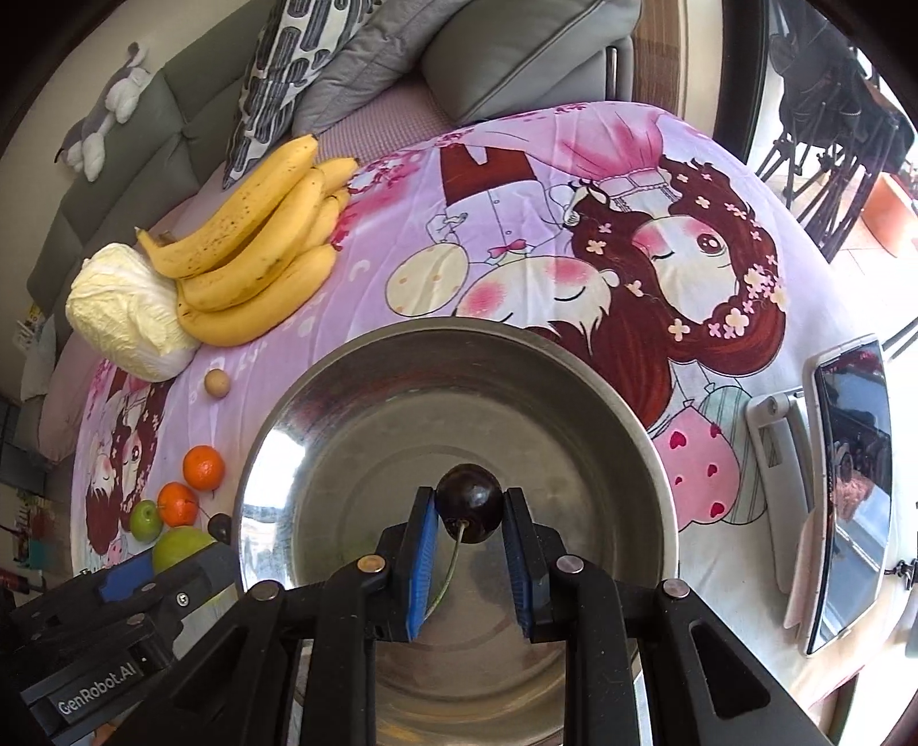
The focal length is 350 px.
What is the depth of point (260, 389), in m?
0.24
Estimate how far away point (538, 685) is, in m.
0.13
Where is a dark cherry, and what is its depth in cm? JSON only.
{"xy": [470, 496], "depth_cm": 10.9}
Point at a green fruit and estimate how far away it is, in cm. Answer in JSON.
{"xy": [177, 545], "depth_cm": 18.5}
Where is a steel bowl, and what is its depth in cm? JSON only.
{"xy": [412, 400], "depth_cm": 20.1}
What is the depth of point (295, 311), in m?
0.27
